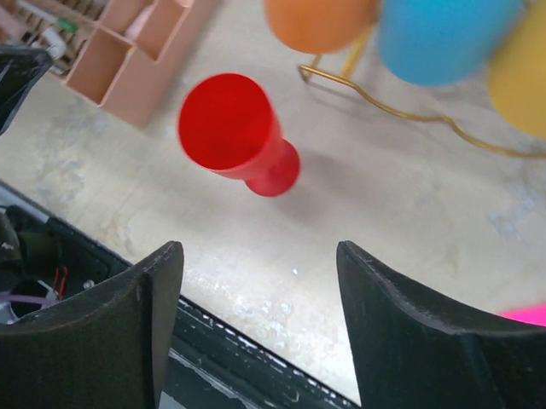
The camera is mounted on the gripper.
Assess if the spot at pixel (104, 214) is at a larger distance from the camera than the spot at pixel (372, 135). -> yes
Assess if the spot at pixel (270, 382) is at a larger distance from the camera than the spot at pixel (408, 24). -> yes
From the camera, how far is the spot at pixel (212, 265)? Round it. -> The depth of the spot at pixel (212, 265) is 18 inches.
Estimate how far from the lens the spot at pixel (38, 277) is. Round it. -> The spot at pixel (38, 277) appears at a camera distance of 19 inches.
If I drew a straight line from the spot at pixel (270, 382) to the spot at pixel (212, 265), how long would it be? Round it. -> The distance from the spot at pixel (270, 382) to the spot at pixel (212, 265) is 6 inches.
How far is the spot at pixel (247, 359) from me, looking through this camera? Round it. -> The estimated depth of the spot at pixel (247, 359) from the camera is 17 inches.
